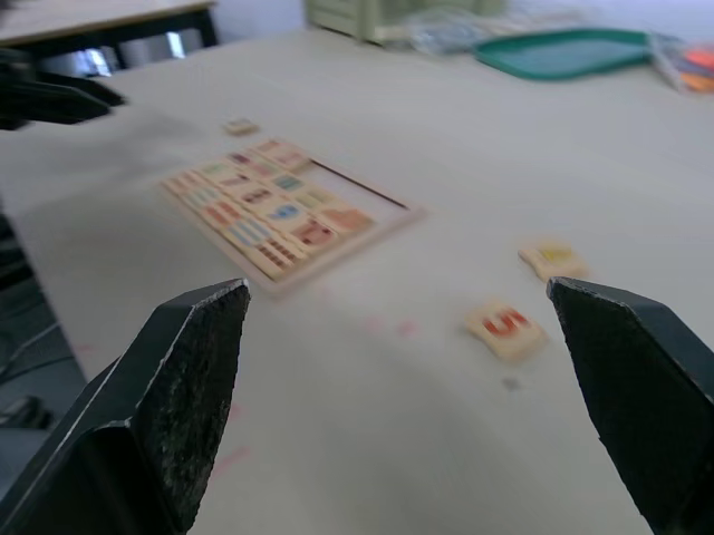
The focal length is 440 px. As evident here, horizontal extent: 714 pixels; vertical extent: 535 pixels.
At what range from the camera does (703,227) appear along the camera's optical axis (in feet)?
0.863

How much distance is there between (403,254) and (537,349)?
99 millimetres

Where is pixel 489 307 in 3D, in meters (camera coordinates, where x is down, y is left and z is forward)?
(0.023, -0.070, 0.226)

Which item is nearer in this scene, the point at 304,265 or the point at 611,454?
the point at 611,454

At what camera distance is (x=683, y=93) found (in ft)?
1.460

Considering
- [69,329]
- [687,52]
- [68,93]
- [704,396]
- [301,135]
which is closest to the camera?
[704,396]

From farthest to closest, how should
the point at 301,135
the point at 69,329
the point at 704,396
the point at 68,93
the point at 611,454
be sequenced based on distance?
the point at 301,135 > the point at 68,93 > the point at 69,329 > the point at 611,454 > the point at 704,396

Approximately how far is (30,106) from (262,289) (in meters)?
0.262

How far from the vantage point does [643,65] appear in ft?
1.732

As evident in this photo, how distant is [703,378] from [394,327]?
0.166 m

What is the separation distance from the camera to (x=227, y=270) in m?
0.270

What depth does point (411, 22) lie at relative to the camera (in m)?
0.647

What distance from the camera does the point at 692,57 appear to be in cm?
47.3

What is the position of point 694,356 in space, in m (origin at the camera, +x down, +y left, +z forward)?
(0.014, -0.050, 0.063)

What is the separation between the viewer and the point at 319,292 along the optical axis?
0.812ft

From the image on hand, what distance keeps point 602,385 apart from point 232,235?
0.840ft

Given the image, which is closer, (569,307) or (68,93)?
(569,307)

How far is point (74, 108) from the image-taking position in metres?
0.358

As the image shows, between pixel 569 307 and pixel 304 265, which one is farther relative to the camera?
pixel 304 265

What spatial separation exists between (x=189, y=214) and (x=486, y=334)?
234mm

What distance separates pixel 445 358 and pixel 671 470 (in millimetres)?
141

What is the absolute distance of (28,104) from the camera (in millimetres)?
338

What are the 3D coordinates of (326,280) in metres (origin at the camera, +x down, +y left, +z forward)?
(0.010, 0.017, 0.256)
